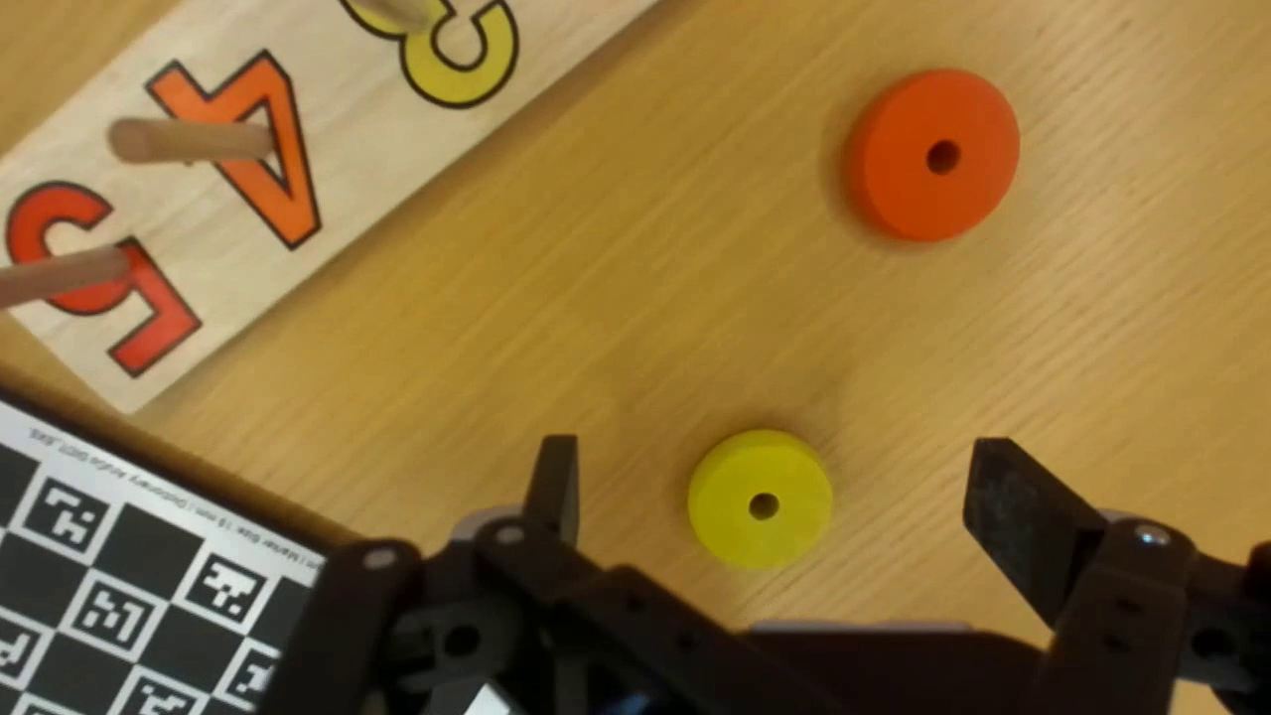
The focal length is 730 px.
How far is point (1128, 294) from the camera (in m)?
0.183
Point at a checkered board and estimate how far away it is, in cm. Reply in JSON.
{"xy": [100, 596], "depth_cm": 17.9}
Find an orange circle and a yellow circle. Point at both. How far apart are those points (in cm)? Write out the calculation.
Orange circle: at (933, 156), depth ~ 16.4 cm
Yellow circle: at (761, 537), depth ~ 18.5 cm
Gap across the image ~ 9.8 cm
Depth gap = 18.5 - 16.4 = 2.1 cm
Distance = sqrt(gap across the image**2 + depth gap**2) = sqrt(9.8**2 + 2.1**2) = 10.0 cm
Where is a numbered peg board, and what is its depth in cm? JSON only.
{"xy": [338, 149], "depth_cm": 14.9}
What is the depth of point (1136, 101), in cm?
16.9
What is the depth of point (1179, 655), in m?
0.084
